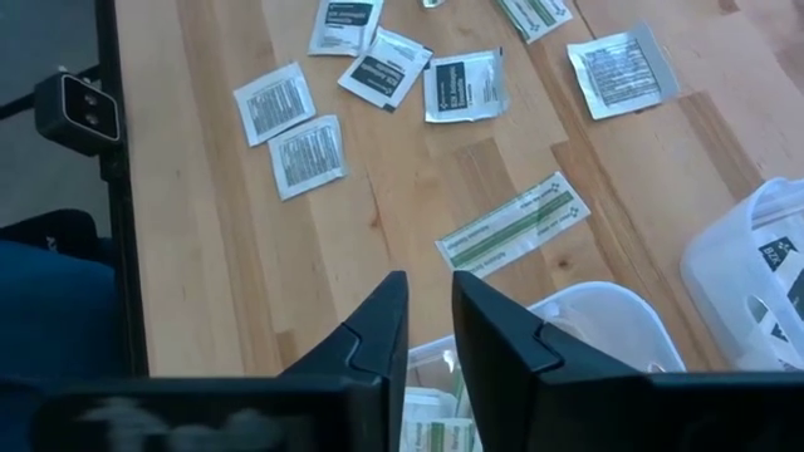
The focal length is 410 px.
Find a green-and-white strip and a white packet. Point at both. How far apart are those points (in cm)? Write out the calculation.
Green-and-white strip: pixel (511, 230), depth ~ 25.3 cm
White packet: pixel (381, 74), depth ~ 29.9 cm
Offset across the image ~ 14.0 cm
Depth offset = 29.9 - 25.3 = 4.6 cm
Straight-line distance = sqrt(offset across the image**2 + depth offset**2) = sqrt(14.0**2 + 4.6**2) = 14.7 cm
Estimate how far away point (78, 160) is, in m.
1.416
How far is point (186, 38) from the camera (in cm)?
35.1
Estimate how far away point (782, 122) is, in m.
0.238
